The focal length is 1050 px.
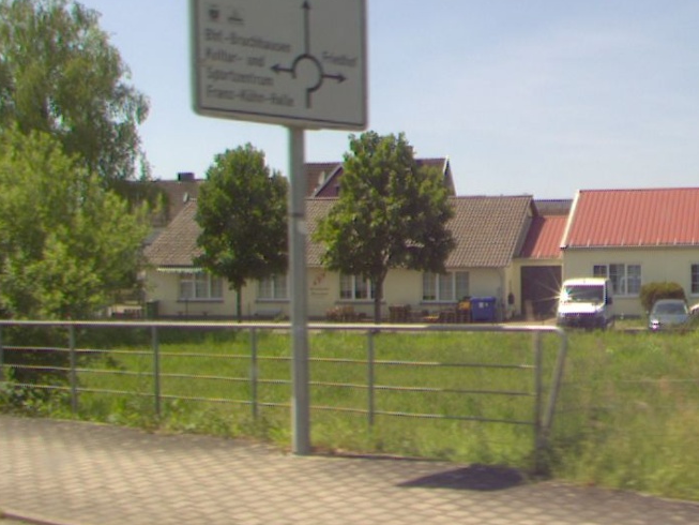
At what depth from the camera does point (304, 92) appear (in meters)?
8.50

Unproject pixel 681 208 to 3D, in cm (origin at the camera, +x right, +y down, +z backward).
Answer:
(1761, -286, -5401)

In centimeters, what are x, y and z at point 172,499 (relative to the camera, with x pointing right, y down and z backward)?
(-113, 152, -737)

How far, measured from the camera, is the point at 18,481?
330 inches

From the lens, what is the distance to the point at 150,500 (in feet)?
24.2

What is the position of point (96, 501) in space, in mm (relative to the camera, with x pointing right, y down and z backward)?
(-1622, 1535, -7468)

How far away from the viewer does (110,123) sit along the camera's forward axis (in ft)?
151

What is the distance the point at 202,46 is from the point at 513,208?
51.0 m

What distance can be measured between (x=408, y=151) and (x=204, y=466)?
37981mm

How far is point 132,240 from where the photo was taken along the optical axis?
1518cm

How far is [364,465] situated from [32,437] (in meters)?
3.81

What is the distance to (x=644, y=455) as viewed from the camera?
728 centimetres

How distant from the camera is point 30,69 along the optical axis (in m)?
42.5

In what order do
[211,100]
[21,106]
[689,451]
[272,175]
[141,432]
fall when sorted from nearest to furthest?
[689,451] < [211,100] < [141,432] < [21,106] < [272,175]

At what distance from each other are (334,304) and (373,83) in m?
49.0

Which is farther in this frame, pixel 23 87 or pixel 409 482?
pixel 23 87

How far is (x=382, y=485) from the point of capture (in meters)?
7.27

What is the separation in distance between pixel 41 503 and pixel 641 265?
4720 centimetres

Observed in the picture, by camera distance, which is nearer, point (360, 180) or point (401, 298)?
point (360, 180)

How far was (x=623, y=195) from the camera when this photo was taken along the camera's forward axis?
2224 inches

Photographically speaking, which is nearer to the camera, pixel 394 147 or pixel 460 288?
pixel 394 147

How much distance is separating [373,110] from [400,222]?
112 ft

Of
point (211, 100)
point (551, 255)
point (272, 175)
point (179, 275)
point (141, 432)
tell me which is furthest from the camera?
point (179, 275)
